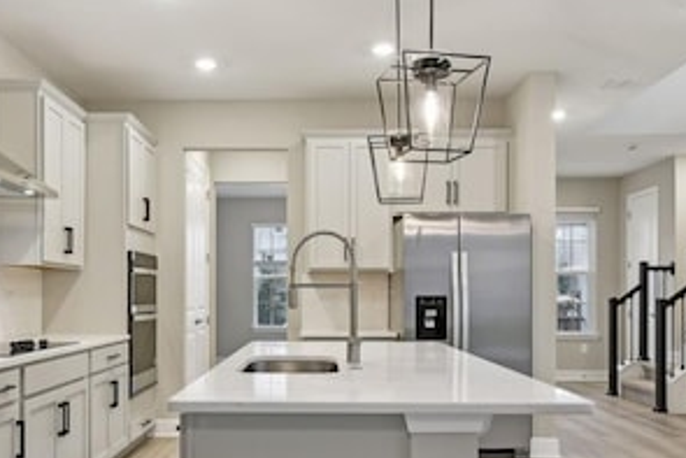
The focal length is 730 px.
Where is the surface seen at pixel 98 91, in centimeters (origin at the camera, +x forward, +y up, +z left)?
(571, 106, 192)

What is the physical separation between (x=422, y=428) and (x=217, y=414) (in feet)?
1.79

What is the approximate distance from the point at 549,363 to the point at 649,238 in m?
4.70

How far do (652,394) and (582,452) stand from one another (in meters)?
2.72

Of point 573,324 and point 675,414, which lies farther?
point 573,324

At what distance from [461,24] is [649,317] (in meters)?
5.85

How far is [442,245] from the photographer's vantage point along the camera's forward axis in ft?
17.2

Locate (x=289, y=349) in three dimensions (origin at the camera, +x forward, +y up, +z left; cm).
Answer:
(338, -58, 26)

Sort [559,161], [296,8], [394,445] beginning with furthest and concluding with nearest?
[559,161] > [296,8] > [394,445]

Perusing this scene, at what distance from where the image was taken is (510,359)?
17.1 feet

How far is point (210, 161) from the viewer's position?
788 cm

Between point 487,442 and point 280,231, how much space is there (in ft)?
17.6

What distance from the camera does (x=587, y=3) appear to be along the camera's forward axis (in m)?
4.10

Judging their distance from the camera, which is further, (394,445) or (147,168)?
(147,168)

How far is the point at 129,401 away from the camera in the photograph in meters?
4.86

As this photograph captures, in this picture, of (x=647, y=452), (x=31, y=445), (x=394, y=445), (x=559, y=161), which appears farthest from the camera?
(x=559, y=161)

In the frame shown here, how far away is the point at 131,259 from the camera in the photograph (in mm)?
5123

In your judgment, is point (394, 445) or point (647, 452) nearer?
point (394, 445)

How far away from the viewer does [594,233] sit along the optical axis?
9.97 meters

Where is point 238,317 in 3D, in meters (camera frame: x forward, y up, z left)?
(9.77, -1.22, 1.44)

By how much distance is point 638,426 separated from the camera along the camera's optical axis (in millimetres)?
6209

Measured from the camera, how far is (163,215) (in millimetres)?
5889

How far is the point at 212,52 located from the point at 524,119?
232 cm
